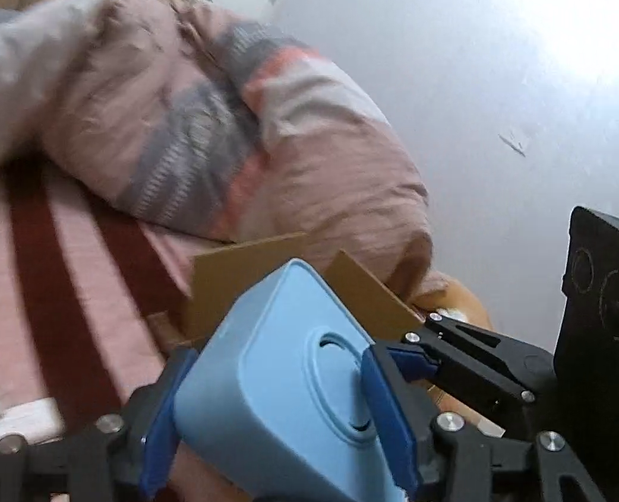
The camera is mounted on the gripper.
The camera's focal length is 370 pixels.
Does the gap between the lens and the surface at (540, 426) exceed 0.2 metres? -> No
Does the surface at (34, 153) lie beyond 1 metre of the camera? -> No
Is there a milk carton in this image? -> No
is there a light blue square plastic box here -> Yes
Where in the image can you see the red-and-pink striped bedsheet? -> (2, 283)
